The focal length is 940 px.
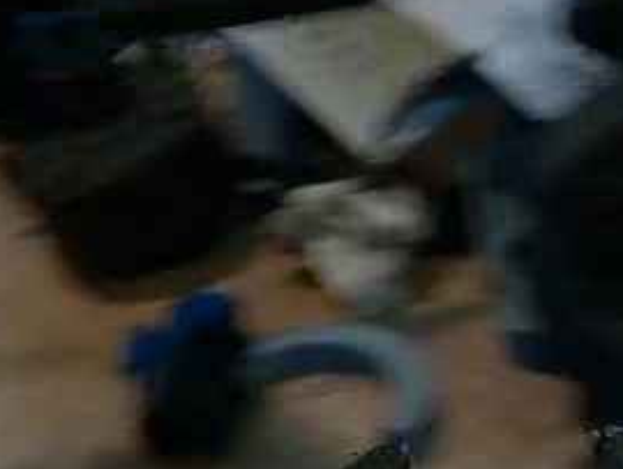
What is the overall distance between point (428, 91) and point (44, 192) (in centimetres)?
13.1

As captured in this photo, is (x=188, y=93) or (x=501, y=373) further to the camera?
(x=188, y=93)

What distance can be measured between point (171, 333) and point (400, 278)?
7.8cm

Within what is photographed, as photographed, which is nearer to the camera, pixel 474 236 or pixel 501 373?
pixel 501 373

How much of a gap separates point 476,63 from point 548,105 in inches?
1.42

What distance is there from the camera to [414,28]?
0.30 meters

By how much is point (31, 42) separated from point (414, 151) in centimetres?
15.1

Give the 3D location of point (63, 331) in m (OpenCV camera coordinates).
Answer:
(-0.079, 0.031, 0.312)

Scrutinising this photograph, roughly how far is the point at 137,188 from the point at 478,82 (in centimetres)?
11.5

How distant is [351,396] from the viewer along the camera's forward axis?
0.815 feet

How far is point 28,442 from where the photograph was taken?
25.9 cm

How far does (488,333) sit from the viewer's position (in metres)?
0.26

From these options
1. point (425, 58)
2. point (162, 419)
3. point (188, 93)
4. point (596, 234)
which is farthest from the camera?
point (188, 93)

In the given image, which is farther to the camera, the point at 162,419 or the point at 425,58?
the point at 425,58

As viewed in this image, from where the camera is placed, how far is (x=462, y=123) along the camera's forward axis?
297 mm

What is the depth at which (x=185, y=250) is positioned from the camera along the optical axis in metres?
0.33

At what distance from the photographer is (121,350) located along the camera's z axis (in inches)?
11.58

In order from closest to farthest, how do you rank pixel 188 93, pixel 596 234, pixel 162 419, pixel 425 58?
pixel 596 234 → pixel 162 419 → pixel 425 58 → pixel 188 93

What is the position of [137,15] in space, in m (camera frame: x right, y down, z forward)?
(-0.030, -0.039, 0.176)

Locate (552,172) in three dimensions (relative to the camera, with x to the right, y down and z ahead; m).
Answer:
(0.050, -0.014, 0.193)

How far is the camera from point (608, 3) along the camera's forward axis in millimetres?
213

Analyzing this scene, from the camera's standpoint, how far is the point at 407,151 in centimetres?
30.2

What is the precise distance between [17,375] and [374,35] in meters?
0.15
